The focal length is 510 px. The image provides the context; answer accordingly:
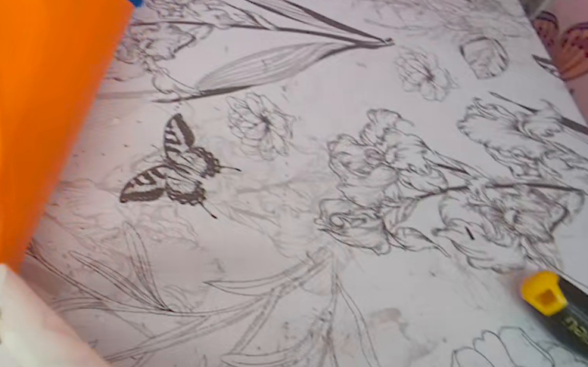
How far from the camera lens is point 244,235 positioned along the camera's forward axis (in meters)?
0.350

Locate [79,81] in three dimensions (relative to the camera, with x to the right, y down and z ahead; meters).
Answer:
(-0.120, -0.055, 0.270)

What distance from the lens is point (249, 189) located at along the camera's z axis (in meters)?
0.374

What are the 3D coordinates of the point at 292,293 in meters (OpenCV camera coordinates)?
(-0.004, 0.065, 0.341)

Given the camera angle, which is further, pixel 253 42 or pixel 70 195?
pixel 253 42

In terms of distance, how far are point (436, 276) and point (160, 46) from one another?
264mm

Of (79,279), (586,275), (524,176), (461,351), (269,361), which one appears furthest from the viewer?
(524,176)

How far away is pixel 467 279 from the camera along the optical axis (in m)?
0.400

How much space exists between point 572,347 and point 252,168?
226 mm

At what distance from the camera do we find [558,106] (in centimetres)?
55.4

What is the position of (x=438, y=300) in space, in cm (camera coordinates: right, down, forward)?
(8.6, 7.2, 38.1)

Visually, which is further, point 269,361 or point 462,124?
point 462,124

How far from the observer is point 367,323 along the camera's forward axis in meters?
0.350

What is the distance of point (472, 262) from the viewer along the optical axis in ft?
1.348

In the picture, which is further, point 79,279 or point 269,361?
point 269,361

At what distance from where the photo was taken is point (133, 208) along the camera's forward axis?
12.91 inches

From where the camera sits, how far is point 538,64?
0.586 meters

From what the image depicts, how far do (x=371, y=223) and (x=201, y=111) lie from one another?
14.5 cm

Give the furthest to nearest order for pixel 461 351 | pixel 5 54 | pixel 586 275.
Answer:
pixel 586 275, pixel 461 351, pixel 5 54

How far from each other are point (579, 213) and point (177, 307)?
327mm

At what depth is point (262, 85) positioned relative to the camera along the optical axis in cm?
44.1

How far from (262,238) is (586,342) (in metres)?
0.195

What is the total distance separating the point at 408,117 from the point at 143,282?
271 millimetres
